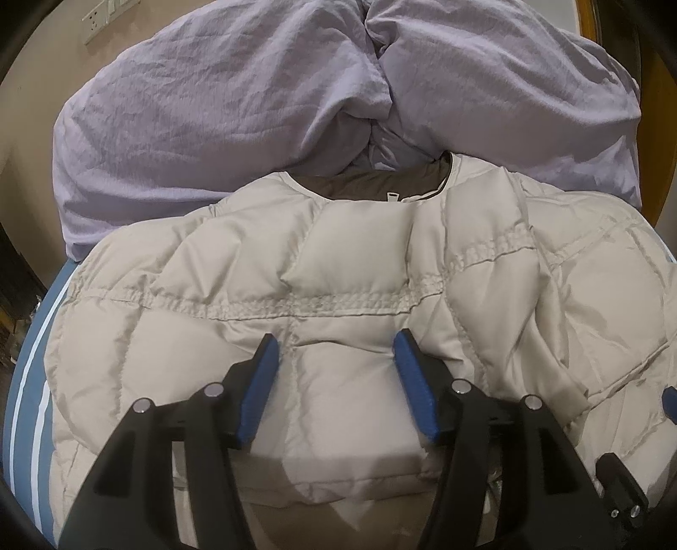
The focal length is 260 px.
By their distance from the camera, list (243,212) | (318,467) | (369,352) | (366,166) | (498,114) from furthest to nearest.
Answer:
1. (366,166)
2. (498,114)
3. (243,212)
4. (369,352)
5. (318,467)

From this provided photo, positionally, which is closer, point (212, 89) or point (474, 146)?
point (212, 89)

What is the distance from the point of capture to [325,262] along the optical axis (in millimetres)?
123

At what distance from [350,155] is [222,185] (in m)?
0.161

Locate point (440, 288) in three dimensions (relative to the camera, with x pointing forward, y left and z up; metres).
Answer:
(0.105, -0.044, -0.005)

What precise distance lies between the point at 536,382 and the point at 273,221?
15.0cm

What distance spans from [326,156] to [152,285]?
0.787 feet

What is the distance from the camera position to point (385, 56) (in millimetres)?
226

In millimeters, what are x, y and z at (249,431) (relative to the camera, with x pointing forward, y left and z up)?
(65, 26, -46)

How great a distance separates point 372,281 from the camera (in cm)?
11.9

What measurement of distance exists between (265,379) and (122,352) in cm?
8.8

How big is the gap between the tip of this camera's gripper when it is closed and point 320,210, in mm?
76

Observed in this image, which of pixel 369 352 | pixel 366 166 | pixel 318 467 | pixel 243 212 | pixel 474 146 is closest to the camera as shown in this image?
pixel 318 467

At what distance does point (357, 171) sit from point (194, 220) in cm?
17.6

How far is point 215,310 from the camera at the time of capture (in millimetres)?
126

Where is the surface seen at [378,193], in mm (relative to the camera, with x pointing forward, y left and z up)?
(243, -39, 81)

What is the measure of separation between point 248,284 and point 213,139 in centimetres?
21.9

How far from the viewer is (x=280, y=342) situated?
11.9 centimetres

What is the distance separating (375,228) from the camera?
0.124 metres

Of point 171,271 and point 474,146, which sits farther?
point 474,146

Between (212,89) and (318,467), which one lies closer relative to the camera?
(318,467)

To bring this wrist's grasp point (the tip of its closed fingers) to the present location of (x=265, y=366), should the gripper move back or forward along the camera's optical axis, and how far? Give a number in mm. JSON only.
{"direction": "back", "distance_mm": 36}

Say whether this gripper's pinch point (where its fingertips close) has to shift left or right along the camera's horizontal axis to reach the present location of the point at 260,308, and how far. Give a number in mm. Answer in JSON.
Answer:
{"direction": "left", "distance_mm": 38}

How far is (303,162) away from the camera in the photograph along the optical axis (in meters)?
0.286

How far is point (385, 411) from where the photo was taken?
0.294 ft

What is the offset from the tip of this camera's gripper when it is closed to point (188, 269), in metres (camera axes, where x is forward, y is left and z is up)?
(0.004, 0.087, 0.039)

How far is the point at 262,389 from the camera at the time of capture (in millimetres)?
86
